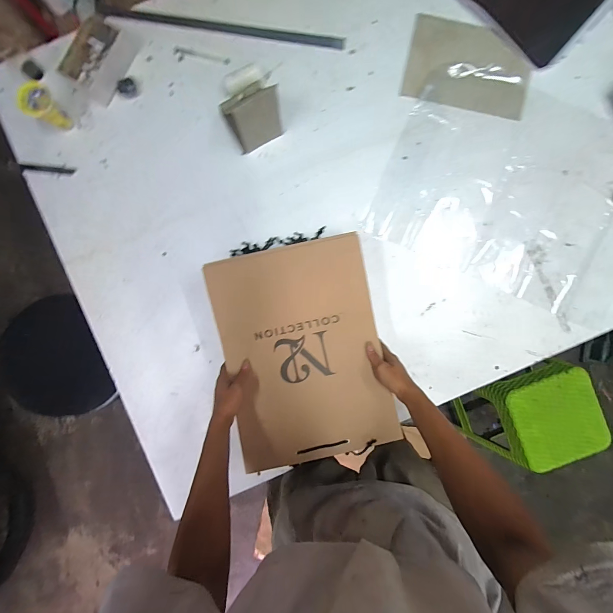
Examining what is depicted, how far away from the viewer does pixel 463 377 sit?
2.384 feet

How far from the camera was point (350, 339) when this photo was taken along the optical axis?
0.631 metres

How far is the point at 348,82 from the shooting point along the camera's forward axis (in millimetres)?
739

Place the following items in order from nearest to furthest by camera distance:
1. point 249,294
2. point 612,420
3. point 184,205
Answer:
point 249,294 < point 184,205 < point 612,420

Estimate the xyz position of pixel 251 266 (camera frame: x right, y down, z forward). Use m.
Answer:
(-0.114, -0.084, 0.599)

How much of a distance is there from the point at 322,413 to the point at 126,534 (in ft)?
5.200

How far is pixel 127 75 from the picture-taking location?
735 mm

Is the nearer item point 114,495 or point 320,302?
point 320,302

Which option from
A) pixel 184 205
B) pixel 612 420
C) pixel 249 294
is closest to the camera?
pixel 249 294

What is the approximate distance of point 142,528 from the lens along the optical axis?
1464 mm

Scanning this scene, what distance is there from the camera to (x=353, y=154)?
73.4 centimetres

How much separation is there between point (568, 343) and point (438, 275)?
14.74 inches

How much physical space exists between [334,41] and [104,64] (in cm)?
58.6

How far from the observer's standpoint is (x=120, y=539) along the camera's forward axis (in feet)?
4.895

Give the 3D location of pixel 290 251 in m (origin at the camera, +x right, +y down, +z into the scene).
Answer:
(-0.034, -0.113, 0.599)

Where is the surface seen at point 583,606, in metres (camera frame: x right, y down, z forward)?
(0.230, 0.250, 0.239)

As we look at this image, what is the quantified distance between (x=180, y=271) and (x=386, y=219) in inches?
21.34

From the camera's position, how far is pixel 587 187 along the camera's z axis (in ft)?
2.419

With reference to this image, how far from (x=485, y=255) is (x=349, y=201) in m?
0.373

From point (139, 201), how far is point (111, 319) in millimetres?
310

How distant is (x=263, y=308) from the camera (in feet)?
2.037

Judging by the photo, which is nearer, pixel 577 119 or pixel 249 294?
pixel 249 294

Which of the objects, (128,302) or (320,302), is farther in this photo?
(128,302)
